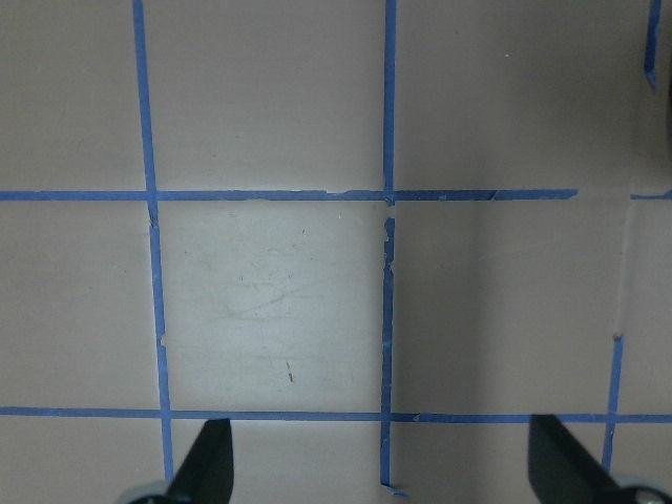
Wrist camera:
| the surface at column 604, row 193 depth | 48.0 centimetres. |
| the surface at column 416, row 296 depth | 50.5 centimetres. |
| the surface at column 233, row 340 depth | 51.9 centimetres. |
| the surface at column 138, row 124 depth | 48.2 centimetres. |
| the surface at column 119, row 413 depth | 53.8 centimetres. |
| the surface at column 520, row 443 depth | 53.0 centimetres. |
